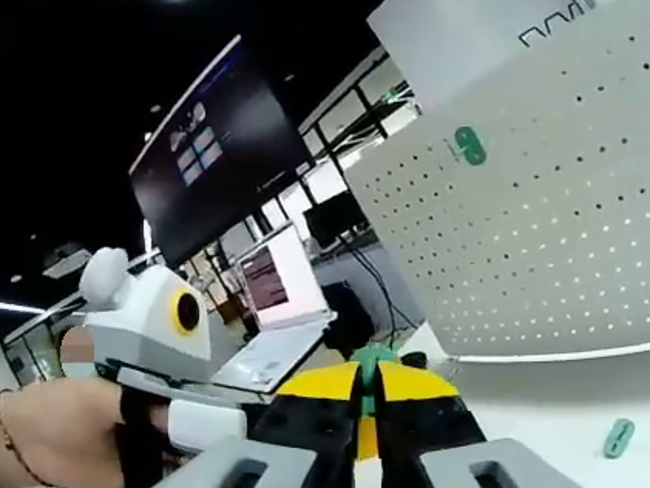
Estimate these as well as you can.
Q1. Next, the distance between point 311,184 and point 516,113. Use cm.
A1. Around 494.4 centimetres

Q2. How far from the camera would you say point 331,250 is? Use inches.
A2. Around 122.6 inches

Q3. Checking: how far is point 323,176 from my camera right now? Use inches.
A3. Around 192.8 inches

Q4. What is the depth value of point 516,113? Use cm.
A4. Around 25.6 centimetres

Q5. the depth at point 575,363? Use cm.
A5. Around 31.3 centimetres

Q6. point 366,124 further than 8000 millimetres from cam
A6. Nope

